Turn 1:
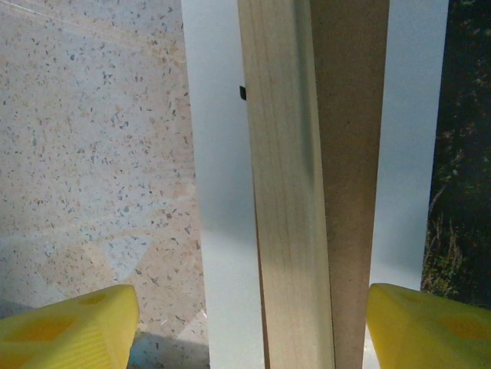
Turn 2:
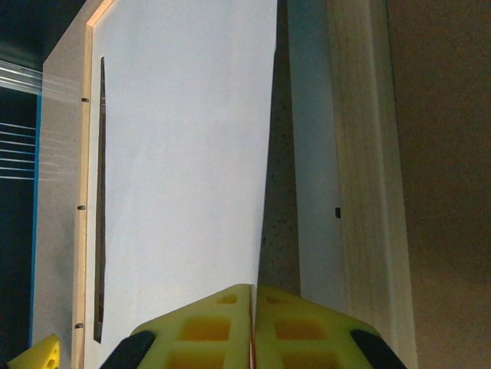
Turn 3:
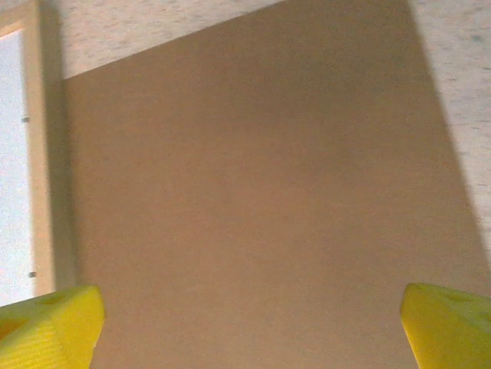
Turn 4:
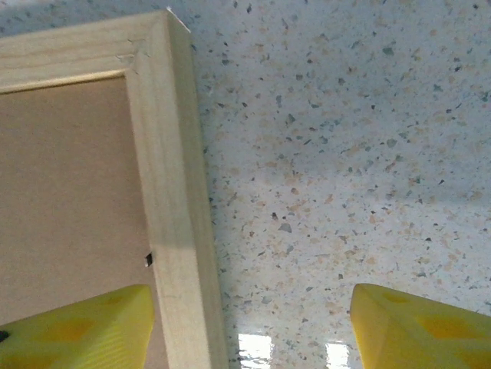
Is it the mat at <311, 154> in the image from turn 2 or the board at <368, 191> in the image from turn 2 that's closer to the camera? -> board
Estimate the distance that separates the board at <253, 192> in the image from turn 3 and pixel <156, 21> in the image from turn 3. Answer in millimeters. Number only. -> 183
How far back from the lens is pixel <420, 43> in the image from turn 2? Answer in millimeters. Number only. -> 126
